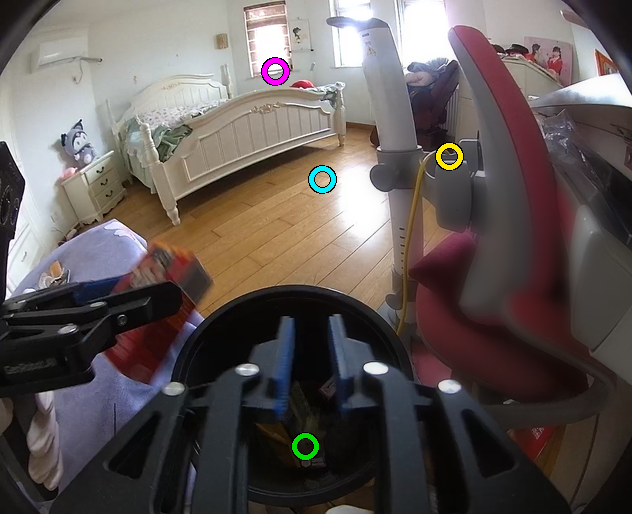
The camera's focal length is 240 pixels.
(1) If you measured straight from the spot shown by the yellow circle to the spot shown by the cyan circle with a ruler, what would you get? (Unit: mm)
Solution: 1410 millimetres
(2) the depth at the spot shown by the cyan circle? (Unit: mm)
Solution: 1725 millimetres
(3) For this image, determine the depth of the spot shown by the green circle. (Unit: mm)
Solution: 367 millimetres
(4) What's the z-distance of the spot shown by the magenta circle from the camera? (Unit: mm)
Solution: 2936 millimetres
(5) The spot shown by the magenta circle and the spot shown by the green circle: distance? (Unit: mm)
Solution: 4313 millimetres
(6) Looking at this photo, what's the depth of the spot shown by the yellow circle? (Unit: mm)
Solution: 390 millimetres
